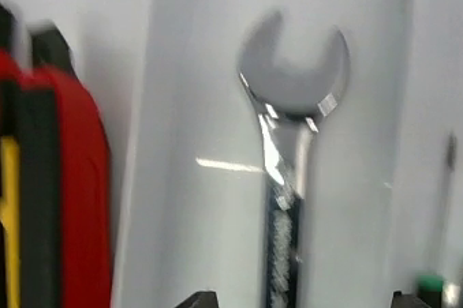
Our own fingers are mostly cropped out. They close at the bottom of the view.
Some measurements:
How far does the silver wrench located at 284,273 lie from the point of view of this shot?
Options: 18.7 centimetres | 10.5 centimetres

18.7 centimetres

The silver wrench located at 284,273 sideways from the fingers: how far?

Left 0.6 centimetres.

